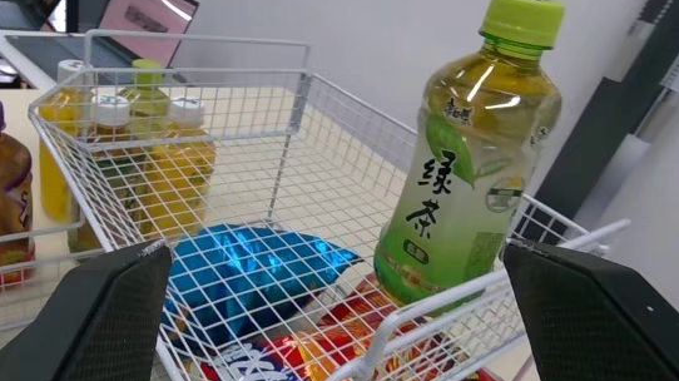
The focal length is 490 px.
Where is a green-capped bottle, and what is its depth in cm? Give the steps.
Location: (489, 113)
Edges: (419, 134), (533, 168)
Apparent size = √((533 − 419)² + (168 − 134)²) = 119 px
Physical size ≈ 5.4 cm
Depth = focal length × physical size ÷ apparent size = 490 × 5.4 ÷ 119 = 22.2 cm
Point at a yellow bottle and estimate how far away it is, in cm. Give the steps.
Location: (179, 169)
Edges: (147, 164), (211, 176)
Apparent size = √((211 − 147)² + (176 − 164)²) = 65 px
Physical size ≈ 5.6 cm
Depth = focal length × physical size ÷ apparent size = 490 × 5.6 ÷ 65 = 42.2 cm
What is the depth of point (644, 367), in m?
0.063
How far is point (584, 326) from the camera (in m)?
0.075
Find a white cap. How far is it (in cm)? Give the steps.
Location: (188, 112)
Edges: (168, 112), (203, 112)
Apparent size = 203 − 168 = 35 px
Physical size ≈ 2.8 cm
Depth = focal length × physical size ÷ apparent size = 490 × 2.8 ÷ 35 = 39.2 cm
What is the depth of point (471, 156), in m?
0.215
